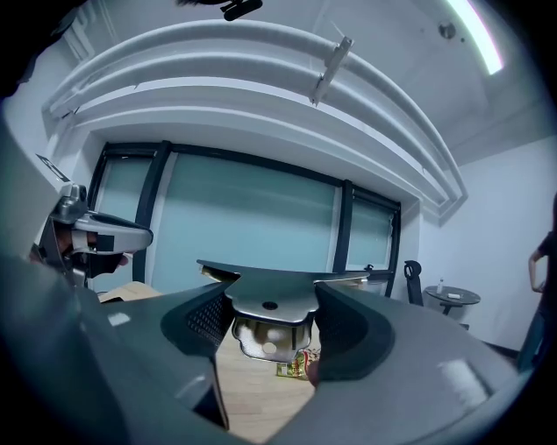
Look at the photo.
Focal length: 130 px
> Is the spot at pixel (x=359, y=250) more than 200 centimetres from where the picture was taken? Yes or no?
no
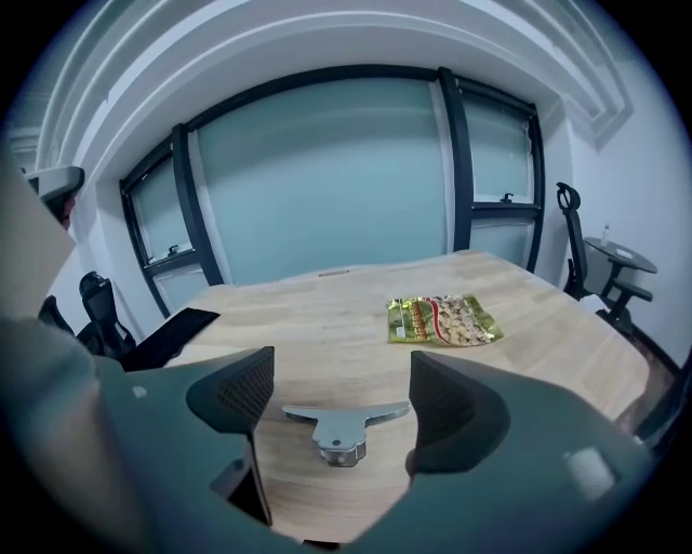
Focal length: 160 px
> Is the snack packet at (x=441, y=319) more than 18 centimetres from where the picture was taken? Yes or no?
yes
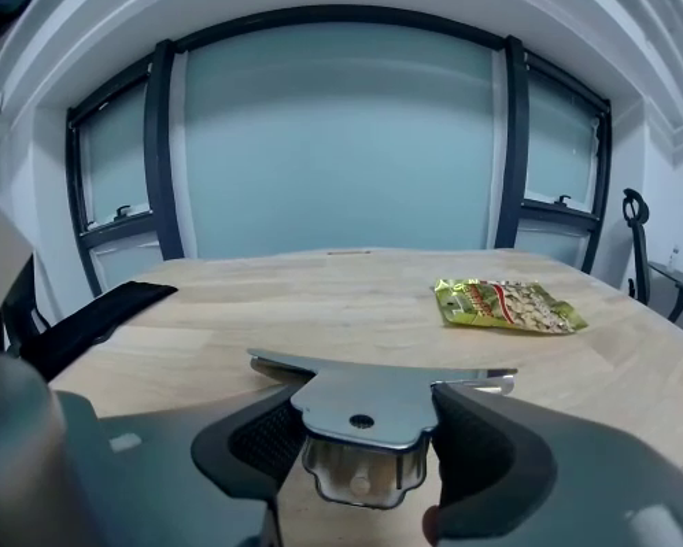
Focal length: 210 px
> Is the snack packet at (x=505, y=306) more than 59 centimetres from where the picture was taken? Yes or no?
no
